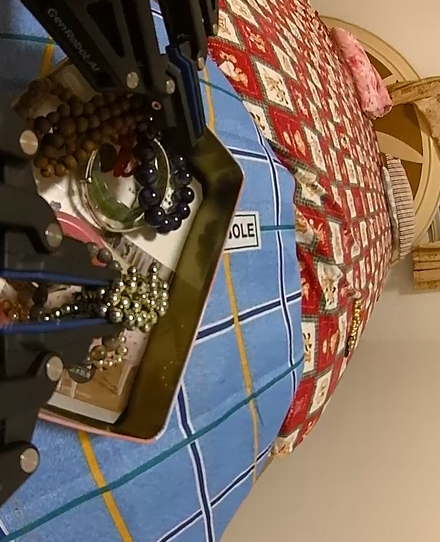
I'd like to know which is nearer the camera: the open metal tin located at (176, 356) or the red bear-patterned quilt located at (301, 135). Closer: the open metal tin
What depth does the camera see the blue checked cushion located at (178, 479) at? 7.4 inches, roughly.
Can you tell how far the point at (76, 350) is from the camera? Around 3.3 inches.
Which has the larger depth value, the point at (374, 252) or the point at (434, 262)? My answer is the point at (434, 262).
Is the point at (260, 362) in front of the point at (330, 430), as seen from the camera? yes
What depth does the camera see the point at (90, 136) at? I'd estimate 5.1 inches.
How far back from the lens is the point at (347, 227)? About 22.5 inches from the camera.
